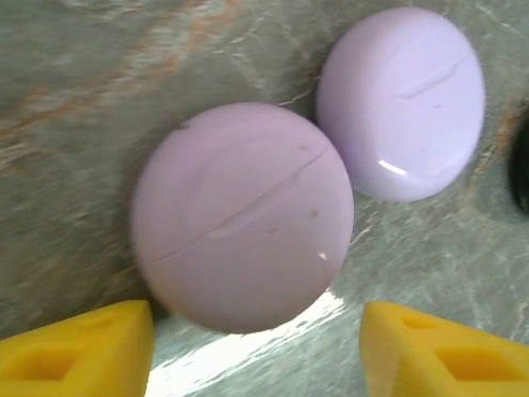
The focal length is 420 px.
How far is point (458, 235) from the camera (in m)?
0.143
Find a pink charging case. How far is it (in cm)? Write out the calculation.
Position in the image: (400, 109)
Edges: (360, 23), (450, 182)
Size in the image = √((450 - 360)² + (182 - 23)²) = 183 px
True size ≈ 4.7 cm
Depth = focal length · true size / size in the image = 420 · 4.7 / 183 = 10.8 cm
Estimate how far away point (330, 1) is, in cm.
11.1
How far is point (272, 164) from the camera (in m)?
0.084
